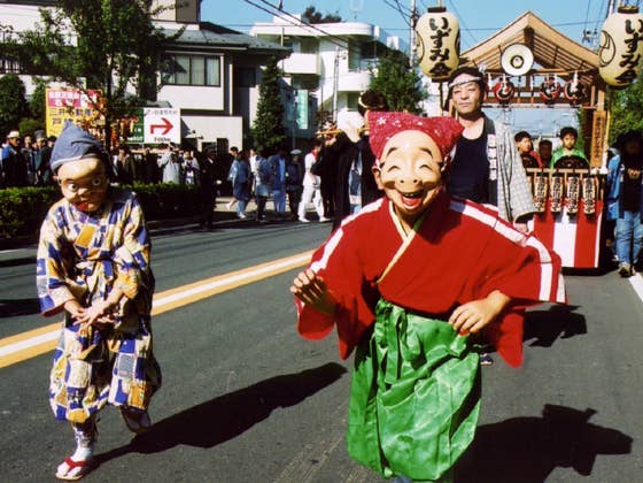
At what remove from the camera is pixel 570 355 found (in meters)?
5.89

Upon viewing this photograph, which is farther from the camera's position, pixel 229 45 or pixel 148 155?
pixel 229 45

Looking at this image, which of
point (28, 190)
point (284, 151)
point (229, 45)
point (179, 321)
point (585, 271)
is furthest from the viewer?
point (229, 45)

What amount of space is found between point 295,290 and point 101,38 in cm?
1454

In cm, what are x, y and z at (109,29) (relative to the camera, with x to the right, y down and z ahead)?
(-430, -430, 1558)

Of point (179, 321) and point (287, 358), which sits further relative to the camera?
point (179, 321)

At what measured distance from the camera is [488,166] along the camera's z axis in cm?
489

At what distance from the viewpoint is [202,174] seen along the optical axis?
1650 centimetres

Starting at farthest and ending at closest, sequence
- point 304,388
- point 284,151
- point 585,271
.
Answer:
point 284,151 → point 585,271 → point 304,388

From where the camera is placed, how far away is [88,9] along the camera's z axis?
607 inches

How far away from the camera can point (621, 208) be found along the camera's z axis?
10055mm

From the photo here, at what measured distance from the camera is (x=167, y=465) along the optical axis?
3685mm

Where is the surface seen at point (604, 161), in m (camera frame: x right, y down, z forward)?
(4.06, -1.15, 10.94)

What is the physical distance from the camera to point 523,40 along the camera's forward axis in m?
12.4

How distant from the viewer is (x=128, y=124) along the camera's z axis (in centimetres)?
1820

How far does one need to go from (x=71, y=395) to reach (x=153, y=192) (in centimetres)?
1430

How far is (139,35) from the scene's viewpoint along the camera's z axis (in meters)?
15.9

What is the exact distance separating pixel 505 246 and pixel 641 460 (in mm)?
1830

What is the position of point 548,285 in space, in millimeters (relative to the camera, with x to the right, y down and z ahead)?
(816, 159, 2742)

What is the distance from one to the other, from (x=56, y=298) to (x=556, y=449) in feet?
8.54

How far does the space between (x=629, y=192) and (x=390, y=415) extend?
8.31 metres

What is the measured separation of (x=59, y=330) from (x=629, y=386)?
4.44m
